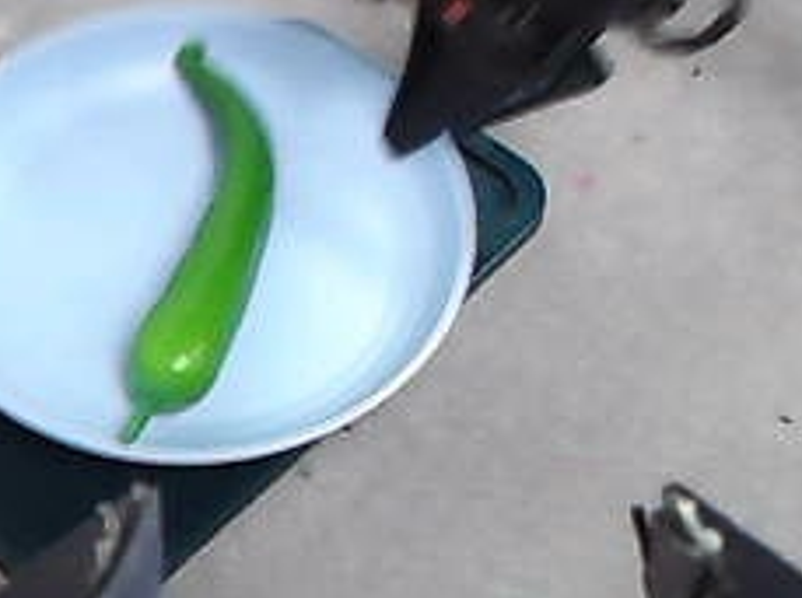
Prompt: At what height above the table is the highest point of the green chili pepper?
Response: About 0.023 m.

